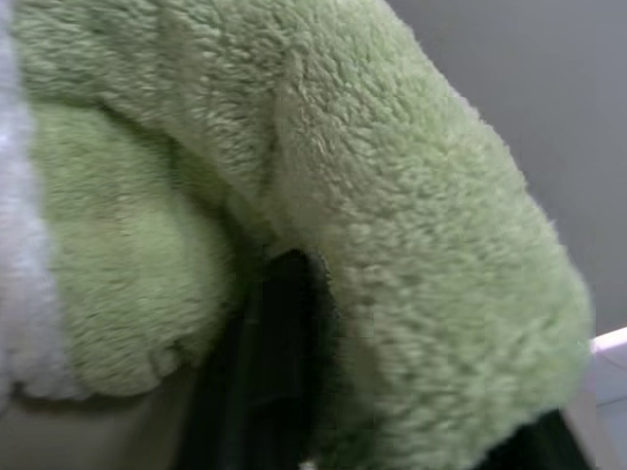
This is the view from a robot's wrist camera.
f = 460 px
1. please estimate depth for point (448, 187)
6.1 cm
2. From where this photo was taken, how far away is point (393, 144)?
6.3 cm
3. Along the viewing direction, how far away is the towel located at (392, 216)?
6.1 cm
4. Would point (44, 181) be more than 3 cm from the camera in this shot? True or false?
true
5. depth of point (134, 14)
7.6 cm
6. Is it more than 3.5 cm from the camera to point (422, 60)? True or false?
true
